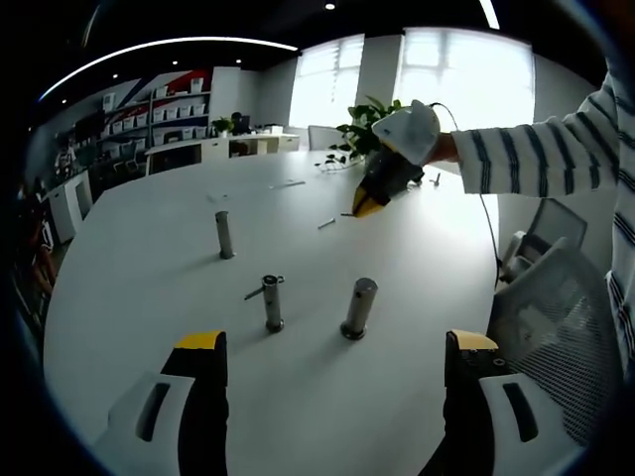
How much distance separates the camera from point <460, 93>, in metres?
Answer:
1.637
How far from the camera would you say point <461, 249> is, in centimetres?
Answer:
38.9
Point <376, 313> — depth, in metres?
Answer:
0.226
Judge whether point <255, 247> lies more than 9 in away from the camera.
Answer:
yes
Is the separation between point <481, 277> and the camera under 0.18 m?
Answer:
no
